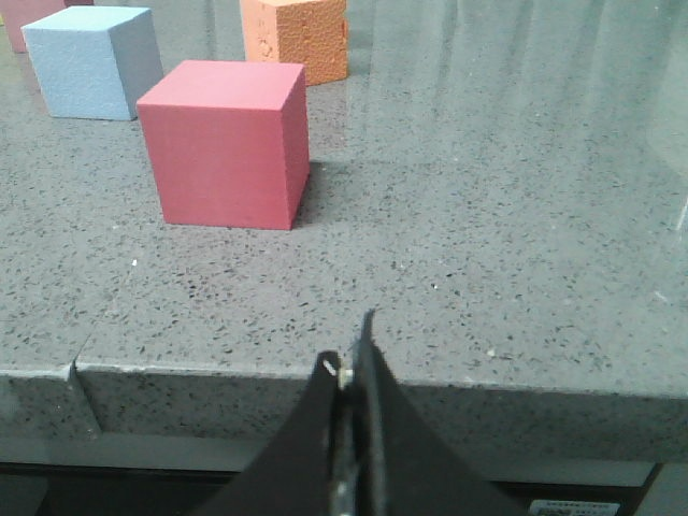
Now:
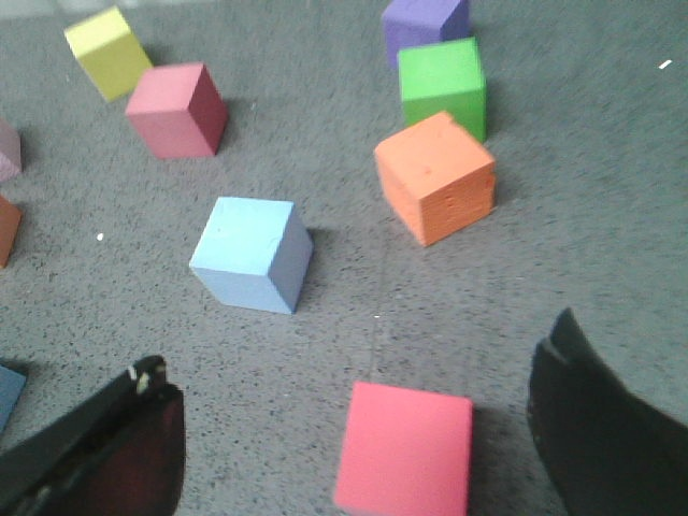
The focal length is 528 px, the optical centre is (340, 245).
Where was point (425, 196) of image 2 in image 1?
[281, 5]
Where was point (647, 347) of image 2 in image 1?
[482, 132]
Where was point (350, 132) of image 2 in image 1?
[222, 45]
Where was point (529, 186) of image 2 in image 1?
[381, 68]
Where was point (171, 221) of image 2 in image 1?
[13, 79]
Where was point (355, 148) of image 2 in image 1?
[224, 51]
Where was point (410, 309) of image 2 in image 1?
hidden
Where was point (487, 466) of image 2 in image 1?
[324, 191]
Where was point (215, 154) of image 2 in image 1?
hidden
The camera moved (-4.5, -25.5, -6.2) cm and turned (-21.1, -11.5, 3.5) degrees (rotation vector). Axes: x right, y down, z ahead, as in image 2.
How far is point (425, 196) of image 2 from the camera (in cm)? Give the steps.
In image 1: (281, 5)
Lens distortion: small
With the camera's turn undone = (281, 5) rotated by (21.1, 11.5, -3.5) degrees = (361, -288)
Disparity in y = -288 - 196 = -484 px
Pixels from centre = -288 - 245 = -533 px
Depth = (focal length · move down - pixels from centre · move ahead) / disparity = (528 · (-25.5) - (-533) · (-6.2)) / (-484) = (-13464 - 3304.6) / (-484) = -16768.6 / (-484) = 34.6 cm
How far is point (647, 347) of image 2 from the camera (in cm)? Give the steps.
In image 1: (482, 132)
Lens distortion: small
With the camera's turn undone = (482, 132) rotated by (21.1, 11.5, -3.5) degrees = (628, -139)
Disparity in y = -139 - 347 = -486 px
Pixels from centre = -139 - 245 = -384 px
Depth = (focal length · move down - pixels from centre · move ahead) / disparity = (528 · (-25.5) - (-384) · (-6.2)) / (-486) = (-13464 - 2380.8) / (-486) = -15844.8 / (-486) = 32.6 cm
